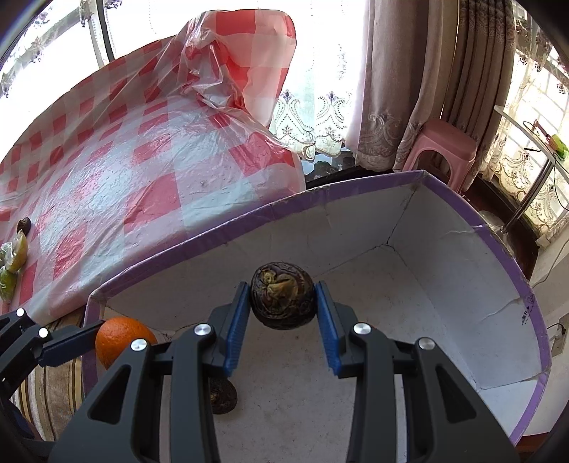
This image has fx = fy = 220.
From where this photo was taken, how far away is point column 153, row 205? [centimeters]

16.4

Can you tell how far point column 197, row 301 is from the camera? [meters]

0.178

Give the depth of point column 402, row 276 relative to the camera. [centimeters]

22.9

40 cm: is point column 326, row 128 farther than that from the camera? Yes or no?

yes

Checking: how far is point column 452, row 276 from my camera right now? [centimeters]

17.3

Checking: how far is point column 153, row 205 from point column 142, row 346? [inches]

5.3

